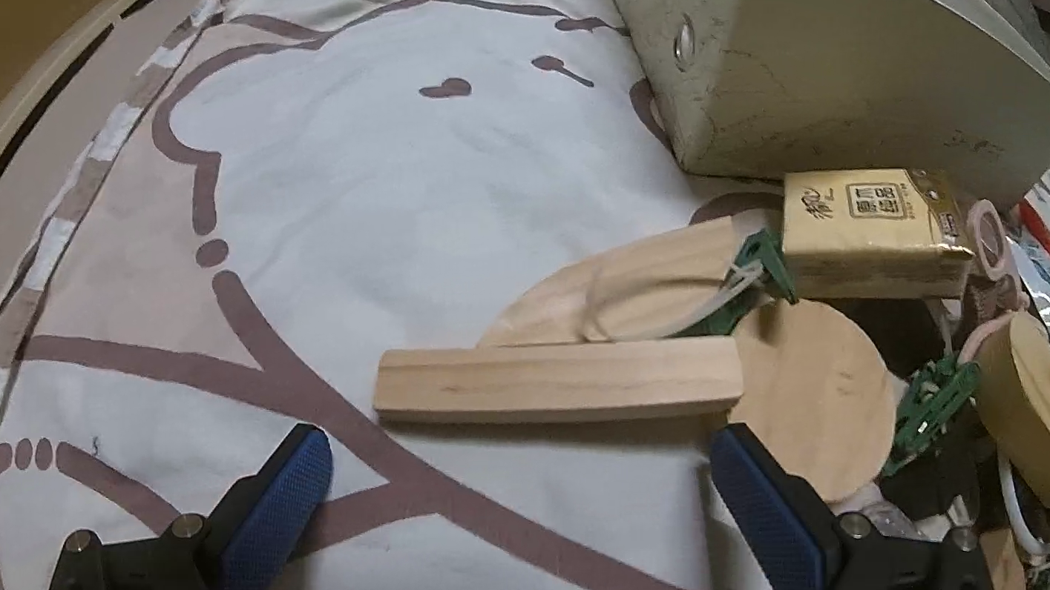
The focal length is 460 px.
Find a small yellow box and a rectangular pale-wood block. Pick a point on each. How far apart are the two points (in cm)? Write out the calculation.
Small yellow box: pixel (864, 234), depth ≈ 11.8 cm
Rectangular pale-wood block: pixel (691, 374), depth ≈ 10.9 cm
Difference in the image plane ≈ 8.2 cm
Depth difference = 11.8 - 10.9 = 0.9 cm
Distance = √(difference in the image plane² + depth difference²) = √(8.2² + 0.9²) = 8.2 cm
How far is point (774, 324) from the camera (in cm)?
12.4
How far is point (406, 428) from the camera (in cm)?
12.0
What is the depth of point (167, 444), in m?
0.102
